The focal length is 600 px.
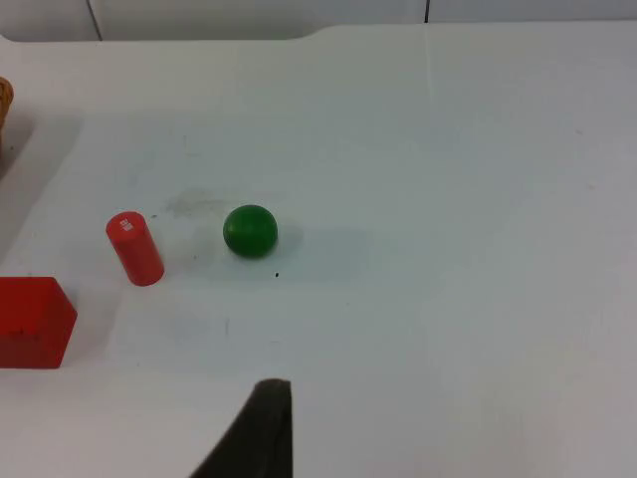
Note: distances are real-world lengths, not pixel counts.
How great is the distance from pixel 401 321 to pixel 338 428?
0.318 ft

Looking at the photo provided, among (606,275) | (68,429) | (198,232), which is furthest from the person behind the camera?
(198,232)

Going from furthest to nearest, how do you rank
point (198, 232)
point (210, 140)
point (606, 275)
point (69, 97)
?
point (69, 97)
point (210, 140)
point (198, 232)
point (606, 275)

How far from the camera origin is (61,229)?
20.79 inches

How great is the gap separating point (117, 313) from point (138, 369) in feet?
0.183

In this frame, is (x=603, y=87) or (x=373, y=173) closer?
(x=373, y=173)

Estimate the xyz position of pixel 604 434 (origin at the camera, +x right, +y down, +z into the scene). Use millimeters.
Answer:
(184, 115, 394)

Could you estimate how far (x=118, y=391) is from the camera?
42.7 centimetres

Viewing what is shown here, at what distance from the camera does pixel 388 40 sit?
2.298 ft

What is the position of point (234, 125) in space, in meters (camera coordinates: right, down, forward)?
(-0.084, -0.131, 0.611)

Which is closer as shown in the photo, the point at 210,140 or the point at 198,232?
the point at 198,232

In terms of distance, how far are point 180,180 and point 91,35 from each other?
1.027 feet

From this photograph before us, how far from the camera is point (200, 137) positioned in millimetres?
601

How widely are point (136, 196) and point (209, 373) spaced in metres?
0.201

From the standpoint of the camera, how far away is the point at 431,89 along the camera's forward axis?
2.093 feet

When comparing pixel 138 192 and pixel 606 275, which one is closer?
pixel 606 275

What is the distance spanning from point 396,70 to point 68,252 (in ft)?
1.267

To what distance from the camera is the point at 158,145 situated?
23.44 inches

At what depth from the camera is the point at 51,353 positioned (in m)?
0.430

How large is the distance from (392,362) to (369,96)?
1.037 feet

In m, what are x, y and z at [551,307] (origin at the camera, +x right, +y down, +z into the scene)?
(0.176, 0.038, 0.458)

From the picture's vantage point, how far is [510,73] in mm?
651

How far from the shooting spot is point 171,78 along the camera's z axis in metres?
0.667
